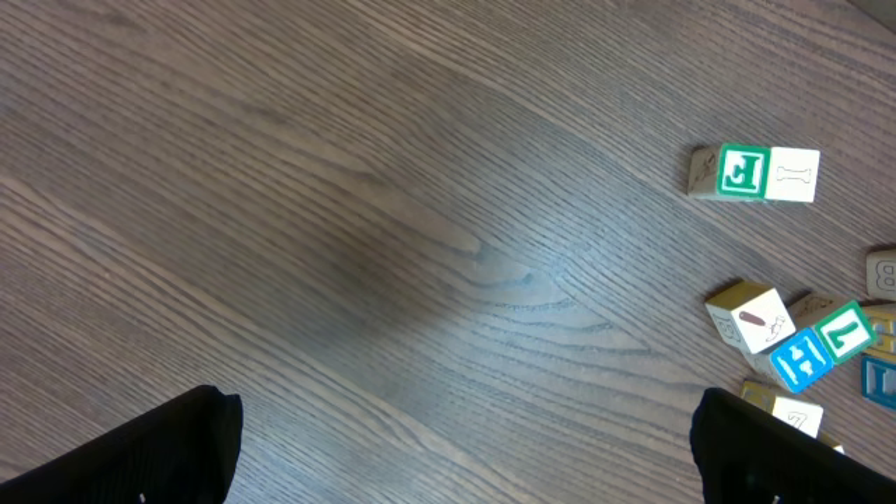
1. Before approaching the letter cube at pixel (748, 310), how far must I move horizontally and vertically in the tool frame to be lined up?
7.0 in to the right, 3.0 in down
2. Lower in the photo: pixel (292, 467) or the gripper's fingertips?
Pixel (292, 467)
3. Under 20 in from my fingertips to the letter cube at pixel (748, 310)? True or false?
True
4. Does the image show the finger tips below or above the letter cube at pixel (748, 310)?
Below
